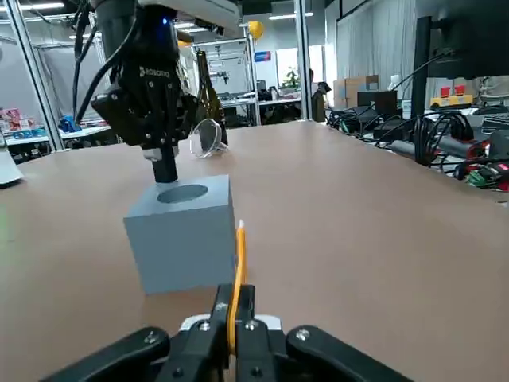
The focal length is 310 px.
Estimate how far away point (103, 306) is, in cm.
27.5
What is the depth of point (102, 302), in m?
0.28
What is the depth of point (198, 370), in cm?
8.4
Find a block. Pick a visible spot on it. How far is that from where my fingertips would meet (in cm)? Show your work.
Where the fingertips would meet: at (238, 300), depth ≈ 15.6 cm
Block: at (179, 224), depth ≈ 26.0 cm
Ahead = object depth − fingertip depth = 26.0 − 15.6 = 10.4 cm
Right of the fingertips ≈ -5.6 cm
Down from the fingertips ≈ -2.7 cm
Straight-line distance = √(ahead² + right² + down²) = √(10.4² + (-5.6)² + (-2.7)²) = 12.1 cm
